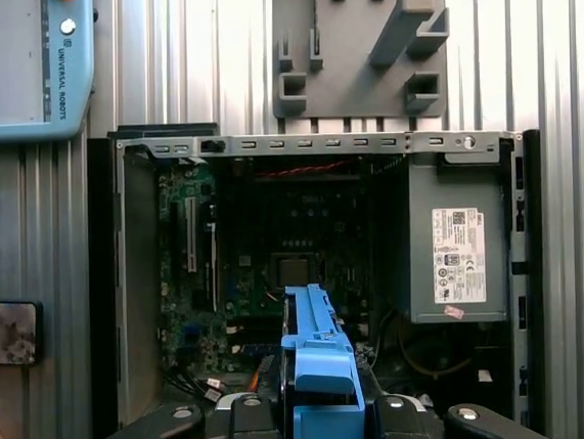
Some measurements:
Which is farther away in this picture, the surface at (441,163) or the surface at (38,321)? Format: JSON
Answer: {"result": "surface at (38,321)"}
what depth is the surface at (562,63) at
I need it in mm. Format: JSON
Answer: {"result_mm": 486}
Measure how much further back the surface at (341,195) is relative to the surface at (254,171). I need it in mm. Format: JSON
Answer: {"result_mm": 133}
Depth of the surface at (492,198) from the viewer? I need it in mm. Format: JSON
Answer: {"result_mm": 331}
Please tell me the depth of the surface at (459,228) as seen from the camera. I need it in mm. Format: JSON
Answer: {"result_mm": 332}
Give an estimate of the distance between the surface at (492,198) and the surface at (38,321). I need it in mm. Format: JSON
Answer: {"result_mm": 510}
